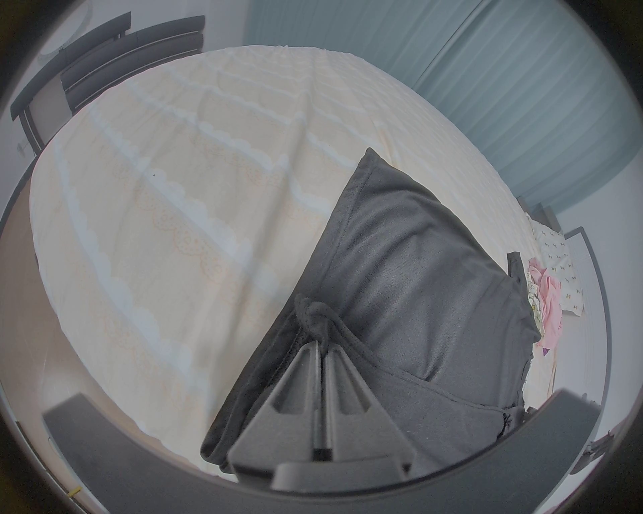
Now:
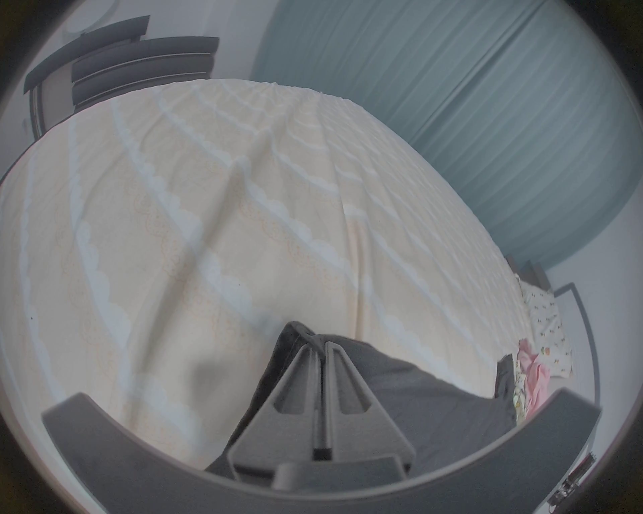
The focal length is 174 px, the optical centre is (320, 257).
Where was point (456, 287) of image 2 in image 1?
[461, 187]
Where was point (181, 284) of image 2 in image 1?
[298, 142]
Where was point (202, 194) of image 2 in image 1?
[287, 110]
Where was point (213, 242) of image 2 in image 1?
[307, 129]
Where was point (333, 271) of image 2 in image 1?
[375, 150]
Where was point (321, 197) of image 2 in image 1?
[356, 116]
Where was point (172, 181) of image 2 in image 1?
[263, 104]
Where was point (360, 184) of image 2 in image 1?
[378, 113]
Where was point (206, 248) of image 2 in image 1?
[305, 130]
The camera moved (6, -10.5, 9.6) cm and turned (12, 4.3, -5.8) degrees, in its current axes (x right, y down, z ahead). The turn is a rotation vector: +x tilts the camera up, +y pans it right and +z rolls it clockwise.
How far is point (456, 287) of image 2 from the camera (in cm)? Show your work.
In image 1: (461, 187)
Lens distortion: too large to triangulate
Depth: about 24.6 cm
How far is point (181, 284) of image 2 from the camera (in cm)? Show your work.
In image 1: (298, 142)
Lens distortion: too large to triangulate
Depth: about 8.9 cm
